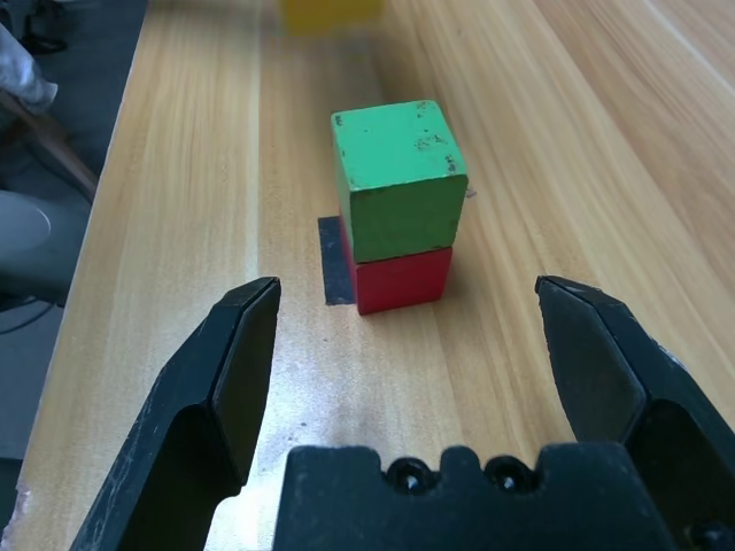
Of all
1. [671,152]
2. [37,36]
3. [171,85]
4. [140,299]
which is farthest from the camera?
[37,36]

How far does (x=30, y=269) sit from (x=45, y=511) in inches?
12.08

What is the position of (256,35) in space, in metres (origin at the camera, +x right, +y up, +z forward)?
(-0.079, 0.180, 0.336)

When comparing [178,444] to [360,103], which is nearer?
[178,444]

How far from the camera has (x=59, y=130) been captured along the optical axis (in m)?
1.089

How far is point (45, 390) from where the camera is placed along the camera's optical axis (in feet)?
0.620

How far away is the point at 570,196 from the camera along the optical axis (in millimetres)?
245

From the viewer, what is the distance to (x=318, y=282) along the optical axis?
217 millimetres

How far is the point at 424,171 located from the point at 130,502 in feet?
0.392

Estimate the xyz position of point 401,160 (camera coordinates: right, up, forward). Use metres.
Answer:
(0.013, 0.038, 0.151)

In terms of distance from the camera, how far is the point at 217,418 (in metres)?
0.082

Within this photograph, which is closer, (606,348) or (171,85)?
(606,348)

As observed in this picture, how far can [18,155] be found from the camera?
4.188 ft

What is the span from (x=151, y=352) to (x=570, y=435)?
0.177m

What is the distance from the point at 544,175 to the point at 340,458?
0.236 metres

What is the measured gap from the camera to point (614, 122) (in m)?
0.279

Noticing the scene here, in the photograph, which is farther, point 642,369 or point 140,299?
point 140,299

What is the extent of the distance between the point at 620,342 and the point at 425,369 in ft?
0.372

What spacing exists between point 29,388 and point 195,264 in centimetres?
95.7

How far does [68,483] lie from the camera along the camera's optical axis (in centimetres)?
16.8

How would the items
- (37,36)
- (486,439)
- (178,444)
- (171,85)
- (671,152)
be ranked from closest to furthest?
(178,444) < (486,439) < (671,152) < (171,85) < (37,36)

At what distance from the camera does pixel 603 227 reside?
233 mm

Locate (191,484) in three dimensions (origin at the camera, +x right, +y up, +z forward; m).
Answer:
(-0.031, -0.038, 0.081)
